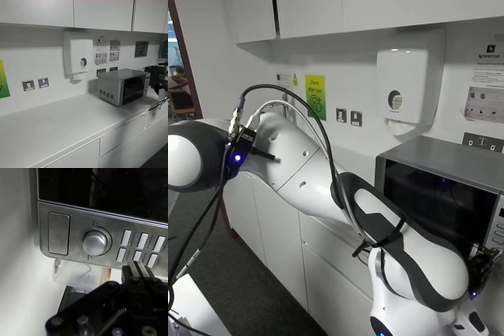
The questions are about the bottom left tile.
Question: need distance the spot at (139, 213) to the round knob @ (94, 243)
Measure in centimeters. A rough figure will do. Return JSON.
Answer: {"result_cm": 6}

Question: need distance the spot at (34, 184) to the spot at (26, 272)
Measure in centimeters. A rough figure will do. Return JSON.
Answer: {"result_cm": 12}

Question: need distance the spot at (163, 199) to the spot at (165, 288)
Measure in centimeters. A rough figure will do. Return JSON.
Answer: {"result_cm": 11}

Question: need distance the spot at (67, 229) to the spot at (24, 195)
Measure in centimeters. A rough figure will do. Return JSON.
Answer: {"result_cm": 6}

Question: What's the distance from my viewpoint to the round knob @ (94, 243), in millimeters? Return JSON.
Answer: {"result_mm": 213}

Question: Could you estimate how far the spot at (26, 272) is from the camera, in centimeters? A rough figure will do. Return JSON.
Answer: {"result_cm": 26}

